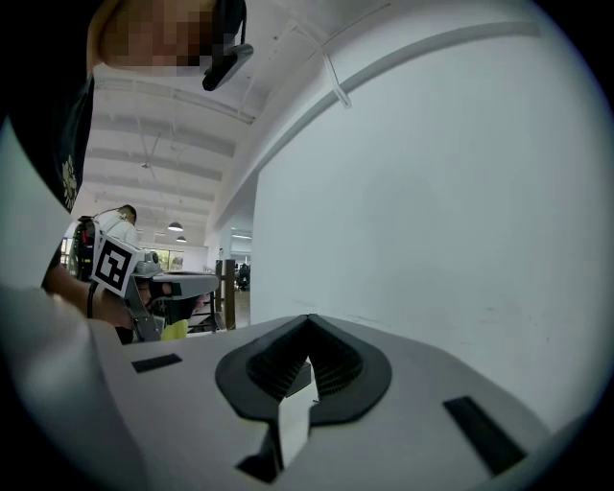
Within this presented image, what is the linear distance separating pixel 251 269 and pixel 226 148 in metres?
2.90

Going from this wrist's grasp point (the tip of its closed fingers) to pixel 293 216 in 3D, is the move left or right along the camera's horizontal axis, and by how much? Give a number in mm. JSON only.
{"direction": "left", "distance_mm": 81}

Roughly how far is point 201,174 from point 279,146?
3687 millimetres

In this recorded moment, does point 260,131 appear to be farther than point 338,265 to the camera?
Yes

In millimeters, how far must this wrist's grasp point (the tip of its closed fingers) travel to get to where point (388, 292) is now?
380

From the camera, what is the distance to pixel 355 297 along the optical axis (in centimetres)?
46.3

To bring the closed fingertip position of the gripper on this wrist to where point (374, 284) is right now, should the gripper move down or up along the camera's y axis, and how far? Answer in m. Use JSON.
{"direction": "down", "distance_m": 0.072}

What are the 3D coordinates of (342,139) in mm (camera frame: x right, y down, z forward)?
(157, -483, 568)

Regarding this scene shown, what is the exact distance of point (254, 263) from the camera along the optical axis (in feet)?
3.71

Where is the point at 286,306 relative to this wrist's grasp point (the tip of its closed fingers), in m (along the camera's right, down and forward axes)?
(-0.116, 0.288, 0.644)

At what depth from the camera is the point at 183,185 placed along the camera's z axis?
11.784 ft

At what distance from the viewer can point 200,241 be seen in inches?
199.64

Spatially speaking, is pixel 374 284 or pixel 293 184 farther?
pixel 293 184

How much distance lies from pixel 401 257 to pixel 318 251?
331 mm

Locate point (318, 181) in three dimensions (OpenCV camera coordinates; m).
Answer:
(0.049, -0.302, 0.659)

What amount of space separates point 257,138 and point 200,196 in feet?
13.70

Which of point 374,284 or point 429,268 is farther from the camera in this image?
point 374,284

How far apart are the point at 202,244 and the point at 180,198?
1.98m

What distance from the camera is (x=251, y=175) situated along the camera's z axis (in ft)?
4.58

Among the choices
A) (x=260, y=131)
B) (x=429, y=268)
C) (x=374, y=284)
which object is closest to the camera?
(x=429, y=268)

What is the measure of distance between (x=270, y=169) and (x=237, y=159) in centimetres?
167.7

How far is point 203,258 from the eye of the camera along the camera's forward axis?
16.580 feet

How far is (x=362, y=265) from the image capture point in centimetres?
46.1

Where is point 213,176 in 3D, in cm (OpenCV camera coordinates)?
(-270.5, -191.8, 343.4)

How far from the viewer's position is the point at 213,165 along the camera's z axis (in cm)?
311.0

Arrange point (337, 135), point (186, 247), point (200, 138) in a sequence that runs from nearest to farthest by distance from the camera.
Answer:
point (337, 135) < point (200, 138) < point (186, 247)

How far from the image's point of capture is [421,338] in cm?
28.9
